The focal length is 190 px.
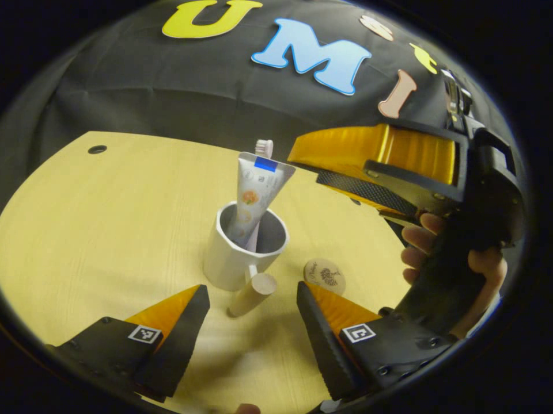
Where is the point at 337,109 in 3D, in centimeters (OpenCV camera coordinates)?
(23.3, -39.7, 55.4)

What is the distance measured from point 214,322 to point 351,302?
0.549 feet

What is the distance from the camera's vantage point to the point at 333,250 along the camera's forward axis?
393 millimetres

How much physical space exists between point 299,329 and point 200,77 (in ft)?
2.396

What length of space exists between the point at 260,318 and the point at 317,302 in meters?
0.140

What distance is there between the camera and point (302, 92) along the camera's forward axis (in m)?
0.492

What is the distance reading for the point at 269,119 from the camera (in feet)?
1.803

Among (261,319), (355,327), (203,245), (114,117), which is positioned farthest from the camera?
(114,117)

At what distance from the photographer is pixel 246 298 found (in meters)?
0.140

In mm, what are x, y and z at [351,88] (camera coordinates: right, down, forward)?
(295, -492, 501)

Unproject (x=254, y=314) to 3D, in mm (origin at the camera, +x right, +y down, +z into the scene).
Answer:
(-25, 163, 206)

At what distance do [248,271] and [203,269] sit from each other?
97 millimetres

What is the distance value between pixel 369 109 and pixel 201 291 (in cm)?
84.0

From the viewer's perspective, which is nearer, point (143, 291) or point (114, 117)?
point (143, 291)

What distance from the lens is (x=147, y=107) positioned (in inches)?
16.21

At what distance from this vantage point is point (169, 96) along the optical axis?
0.411m

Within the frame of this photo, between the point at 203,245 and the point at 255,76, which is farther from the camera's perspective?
the point at 255,76

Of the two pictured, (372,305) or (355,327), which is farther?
(372,305)

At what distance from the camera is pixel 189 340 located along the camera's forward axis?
0.238ft

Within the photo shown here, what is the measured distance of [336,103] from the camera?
0.534 m

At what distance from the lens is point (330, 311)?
3.86 inches

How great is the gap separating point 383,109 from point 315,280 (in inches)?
30.09

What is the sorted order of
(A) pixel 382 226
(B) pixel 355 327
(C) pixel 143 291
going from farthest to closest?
(A) pixel 382 226, (C) pixel 143 291, (B) pixel 355 327
